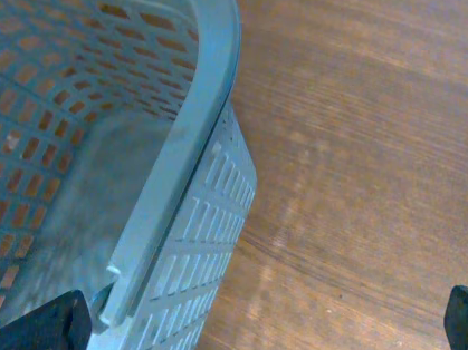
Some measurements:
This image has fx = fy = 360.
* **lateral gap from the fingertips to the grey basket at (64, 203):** Left 24.9 centimetres
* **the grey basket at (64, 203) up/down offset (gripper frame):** Down 14.5 centimetres
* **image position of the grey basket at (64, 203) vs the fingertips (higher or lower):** Higher
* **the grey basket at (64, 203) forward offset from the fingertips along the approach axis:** 30.7 centimetres
